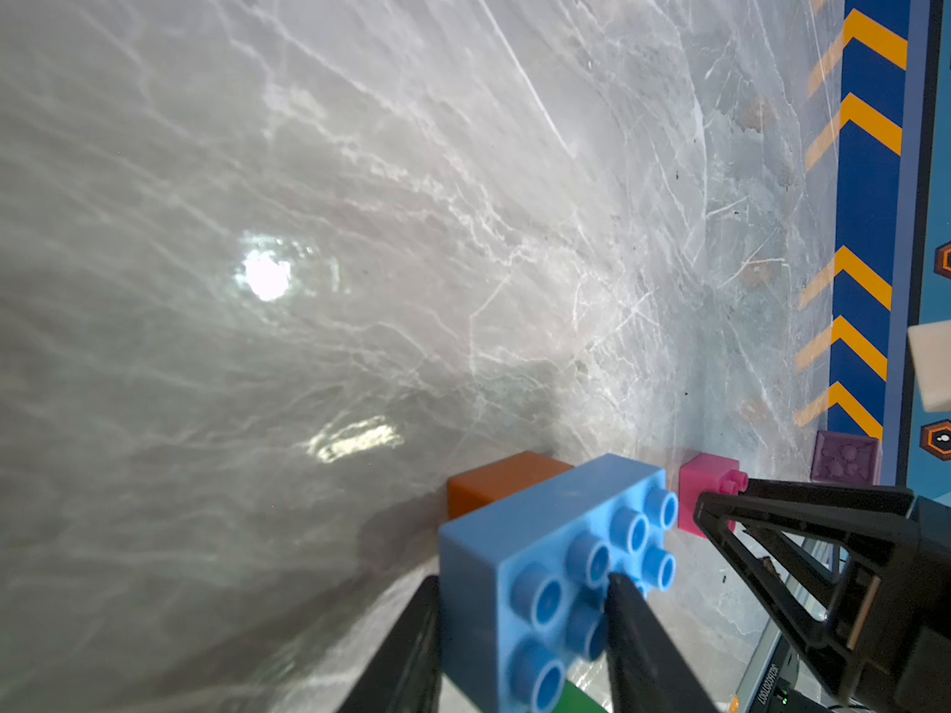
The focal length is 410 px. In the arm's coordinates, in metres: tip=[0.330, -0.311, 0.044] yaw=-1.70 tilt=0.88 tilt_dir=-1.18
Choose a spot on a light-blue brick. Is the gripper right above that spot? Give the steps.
Light-blue brick: at (526, 531)
Spot straight below the gripper: (528, 596)
Gap right in the picture ≈ -0.008 m
Gap up in the picture ≈ 0.019 m
Picture right, in the arm's axes = (cos(yaw), sin(yaw)) = (cos(-1.70), sin(-1.70)) = (-0.129, -0.992)
Picture up, in the arm's axes = (-sin(yaw), cos(yaw)) = (0.992, -0.129)
Move = gap right × picture right + gap up × picture up = -0.008 × (-0.129, -0.992) + 0.019 × (0.992, -0.129) = (0.020, 0.005) m
Goal = tip + move = (0.330, -0.311) + (0.020, 0.005) = (0.350, -0.306) m
Length of the move = √(0.020² + 0.005²) = 0.021 m
Lined up (within 0.02 m)? 0.021 ≥ 0.02, so no
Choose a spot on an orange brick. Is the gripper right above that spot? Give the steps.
Orange brick: at (501, 478)
Spot straight below the gripper: (528, 596)
Gap right in the picture ≈ 0.009 m, ignoring height (the point only appears left of the landing spot because of the viewpoint)
Gap up in the picture ≈ 0.019 m
Picture right, in the arm's axes = (cos(yaw), sin(yaw)) = (cos(-1.70), sin(-1.70)) = (-0.129, -0.992)
Picture up, in the arm's axes = (-sin(yaw), cos(yaw)) = (0.992, -0.129)
Move = gap right × picture right + gap up × picture up = 0.009 × (-0.129, -0.992) + 0.019 × (0.992, -0.129) = (0.018, -0.011) m
Goal = tip + move = (0.330, -0.311) + (0.018, -0.011) = (0.348, -0.322) m
Length of the move = √(0.018² + (-0.011)²) = 0.021 m
Lined up (within 0.02 m)? 0.021 ≥ 0.02, so no
